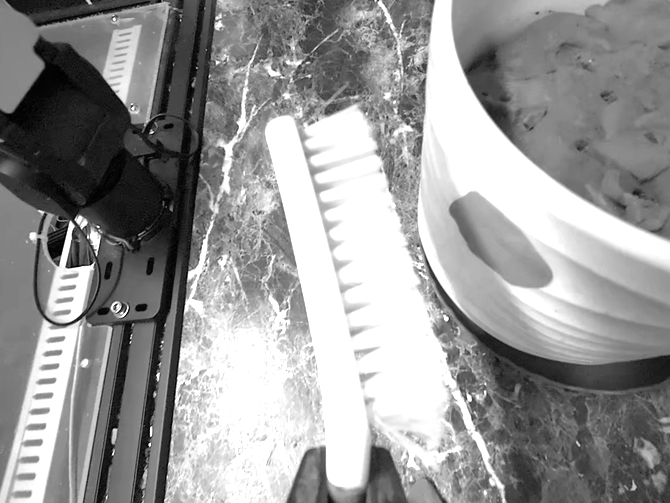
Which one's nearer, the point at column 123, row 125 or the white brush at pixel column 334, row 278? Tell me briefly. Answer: The nearer one is the white brush at pixel column 334, row 278.
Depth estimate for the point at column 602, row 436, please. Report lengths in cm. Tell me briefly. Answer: Around 22.0 cm.
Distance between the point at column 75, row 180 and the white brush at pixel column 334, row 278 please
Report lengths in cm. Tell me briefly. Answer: Approximately 23.3 cm.
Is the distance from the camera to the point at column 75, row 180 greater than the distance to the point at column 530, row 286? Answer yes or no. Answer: Yes
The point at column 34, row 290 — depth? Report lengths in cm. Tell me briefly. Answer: The depth is 32.0 cm.
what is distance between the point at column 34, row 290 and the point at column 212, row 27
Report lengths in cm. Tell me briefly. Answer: It's about 33.2 cm.
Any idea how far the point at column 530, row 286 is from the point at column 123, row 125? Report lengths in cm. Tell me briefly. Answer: Just about 28.0 cm.
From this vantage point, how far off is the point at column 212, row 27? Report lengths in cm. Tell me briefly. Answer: That's 43.0 cm.
